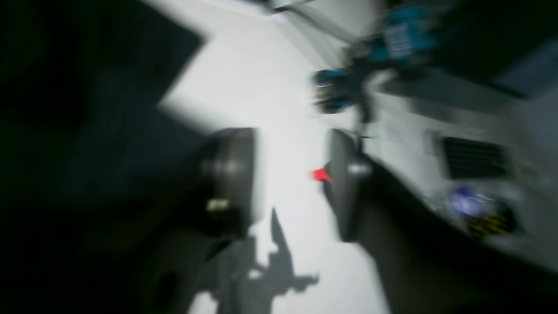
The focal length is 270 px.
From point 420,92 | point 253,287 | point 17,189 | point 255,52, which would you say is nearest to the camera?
point 17,189

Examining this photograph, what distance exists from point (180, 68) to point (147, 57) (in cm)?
4.6

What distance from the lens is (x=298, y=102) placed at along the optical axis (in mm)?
512

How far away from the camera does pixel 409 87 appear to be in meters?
0.673

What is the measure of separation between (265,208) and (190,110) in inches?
7.21

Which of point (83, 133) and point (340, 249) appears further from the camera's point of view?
point (340, 249)

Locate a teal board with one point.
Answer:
(385, 37)

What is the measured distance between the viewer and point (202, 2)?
479 mm

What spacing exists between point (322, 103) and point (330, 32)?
9.46 inches

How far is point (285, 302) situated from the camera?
14.56 inches

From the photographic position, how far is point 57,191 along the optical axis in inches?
10.68

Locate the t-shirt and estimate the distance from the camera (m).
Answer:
(75,81), 0.314 m

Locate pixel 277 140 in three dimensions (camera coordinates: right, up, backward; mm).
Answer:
(-2, 28, -455)

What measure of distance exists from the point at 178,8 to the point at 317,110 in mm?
301

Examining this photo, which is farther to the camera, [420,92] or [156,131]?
[420,92]

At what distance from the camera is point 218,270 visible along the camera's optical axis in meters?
0.340

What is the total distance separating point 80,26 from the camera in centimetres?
34.3

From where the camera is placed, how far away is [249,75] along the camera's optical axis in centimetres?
47.5

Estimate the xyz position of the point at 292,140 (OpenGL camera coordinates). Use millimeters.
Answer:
(25, 29, -470)
